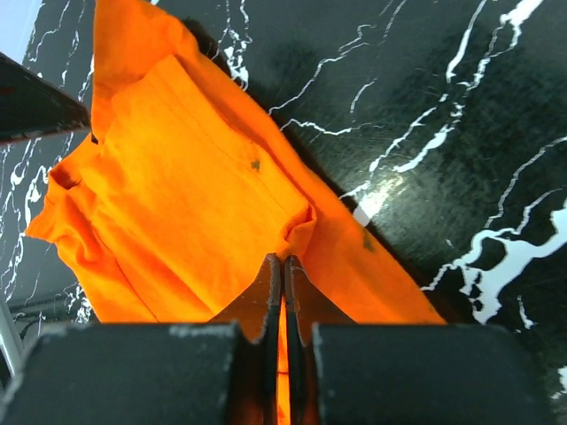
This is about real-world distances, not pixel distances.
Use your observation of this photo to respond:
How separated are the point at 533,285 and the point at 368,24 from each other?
12.4 cm

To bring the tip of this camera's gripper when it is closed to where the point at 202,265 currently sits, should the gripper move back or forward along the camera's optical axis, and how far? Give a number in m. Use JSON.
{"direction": "forward", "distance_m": 0.039}

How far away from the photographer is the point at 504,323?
0.128m

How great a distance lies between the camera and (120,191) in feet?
0.718

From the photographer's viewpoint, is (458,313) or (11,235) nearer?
(458,313)

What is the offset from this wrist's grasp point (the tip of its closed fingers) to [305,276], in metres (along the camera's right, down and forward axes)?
(0.008, 0.000, -0.035)

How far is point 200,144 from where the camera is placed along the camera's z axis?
7.22 inches

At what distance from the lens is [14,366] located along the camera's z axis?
37.7 centimetres

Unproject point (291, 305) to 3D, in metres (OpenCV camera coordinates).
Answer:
(0.001, 0.023, 0.091)

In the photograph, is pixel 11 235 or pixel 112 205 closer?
pixel 112 205

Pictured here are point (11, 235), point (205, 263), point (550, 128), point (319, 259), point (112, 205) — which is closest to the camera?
point (550, 128)

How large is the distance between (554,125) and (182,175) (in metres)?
0.169

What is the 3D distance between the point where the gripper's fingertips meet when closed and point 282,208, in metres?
0.026

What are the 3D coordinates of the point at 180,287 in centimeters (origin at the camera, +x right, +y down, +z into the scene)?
(-6.3, 4.2, 20.5)

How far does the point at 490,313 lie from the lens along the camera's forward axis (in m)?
0.130

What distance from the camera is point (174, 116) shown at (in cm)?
18.9

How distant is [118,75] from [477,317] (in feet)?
0.750

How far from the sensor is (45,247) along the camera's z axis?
325 millimetres

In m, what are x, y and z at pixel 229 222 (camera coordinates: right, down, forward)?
(-0.030, 0.003, 0.180)

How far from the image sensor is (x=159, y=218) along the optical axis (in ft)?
0.673

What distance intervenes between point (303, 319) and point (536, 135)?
0.107 meters

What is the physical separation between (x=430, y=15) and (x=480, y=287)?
109 mm

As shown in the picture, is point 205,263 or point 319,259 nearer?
point 319,259

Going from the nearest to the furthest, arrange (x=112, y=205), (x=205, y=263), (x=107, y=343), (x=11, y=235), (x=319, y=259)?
(x=107, y=343) < (x=319, y=259) < (x=205, y=263) < (x=112, y=205) < (x=11, y=235)

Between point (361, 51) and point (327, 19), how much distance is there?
0.081ft

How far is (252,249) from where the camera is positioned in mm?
173

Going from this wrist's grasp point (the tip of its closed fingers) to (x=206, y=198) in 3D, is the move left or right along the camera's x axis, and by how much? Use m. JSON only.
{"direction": "left", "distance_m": 0.041}
